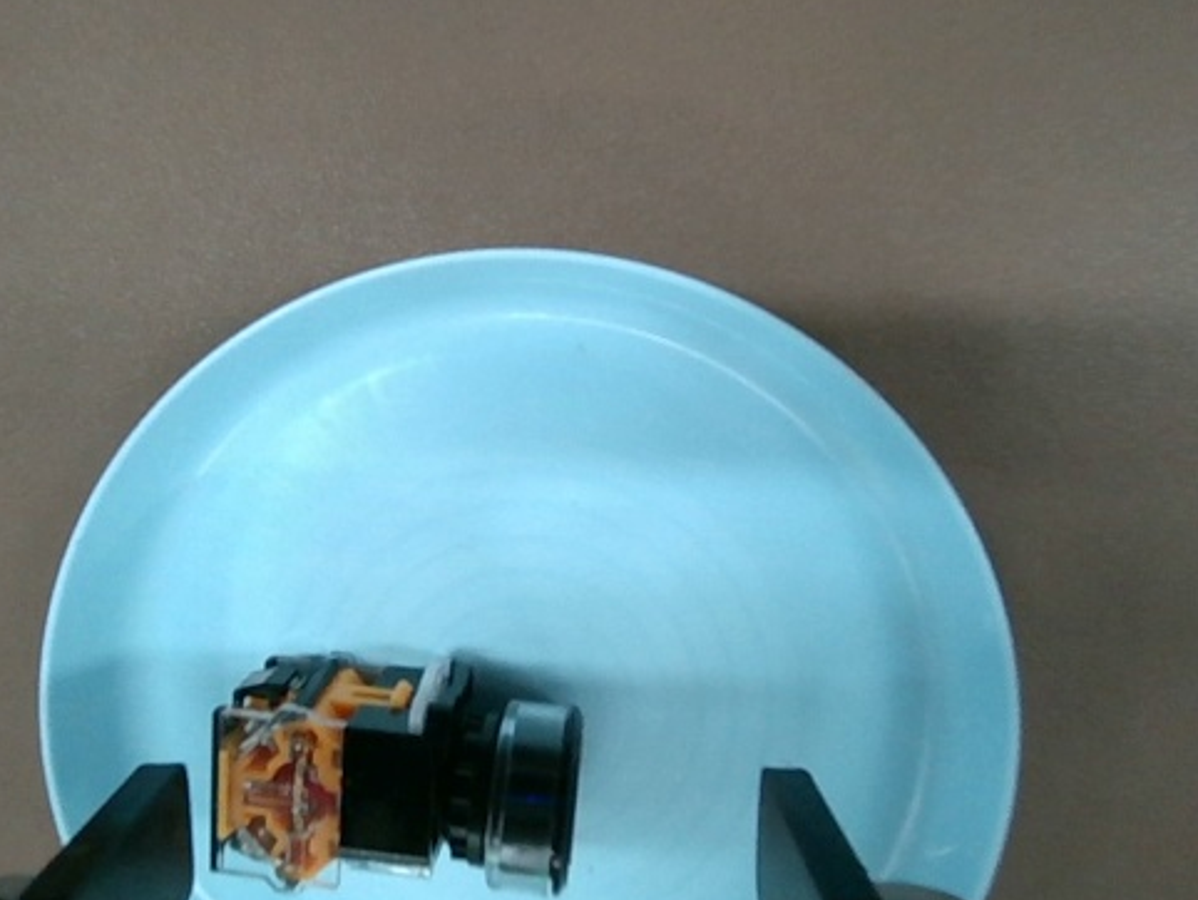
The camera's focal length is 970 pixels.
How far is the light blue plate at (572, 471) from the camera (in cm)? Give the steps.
True size ~ 18.1 cm
Edges: (45, 646), (1010, 646)
Size in the image = 1010 - 45 = 965 px
Depth = focal length * true size / size in the image = 970 * 18.1 / 965 = 18.2 cm
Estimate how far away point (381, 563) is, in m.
0.194
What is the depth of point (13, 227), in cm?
19.3
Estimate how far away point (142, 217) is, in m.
0.191
